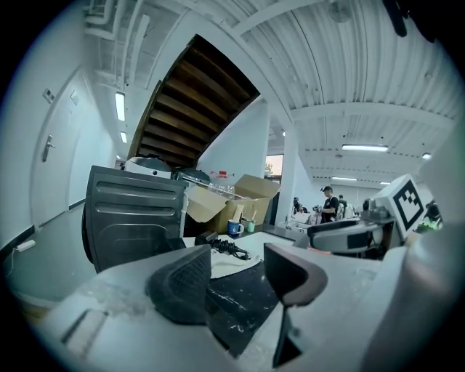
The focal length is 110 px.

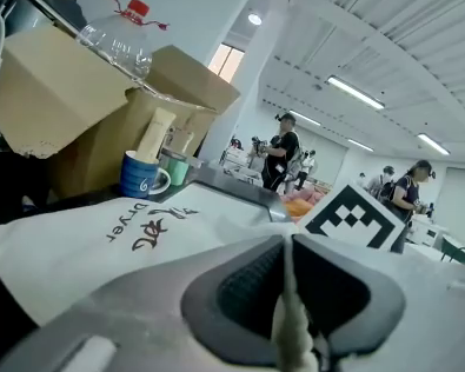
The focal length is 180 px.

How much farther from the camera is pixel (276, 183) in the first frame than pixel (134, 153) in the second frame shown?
0.87 metres.
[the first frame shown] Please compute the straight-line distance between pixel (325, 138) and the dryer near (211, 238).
3.27 metres.
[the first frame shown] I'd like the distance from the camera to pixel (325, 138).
2.14 metres.
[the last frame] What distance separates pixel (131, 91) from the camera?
0.34 metres.
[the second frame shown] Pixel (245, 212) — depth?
0.60 metres.
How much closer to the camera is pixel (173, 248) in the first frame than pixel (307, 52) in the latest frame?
1.80 metres.
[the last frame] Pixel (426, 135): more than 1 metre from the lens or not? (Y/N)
Y.
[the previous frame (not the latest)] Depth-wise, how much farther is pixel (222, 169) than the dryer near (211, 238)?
1.47 metres.
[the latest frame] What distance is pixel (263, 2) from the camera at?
1.69 metres.
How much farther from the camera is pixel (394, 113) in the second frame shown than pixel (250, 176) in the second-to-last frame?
0.89 metres.
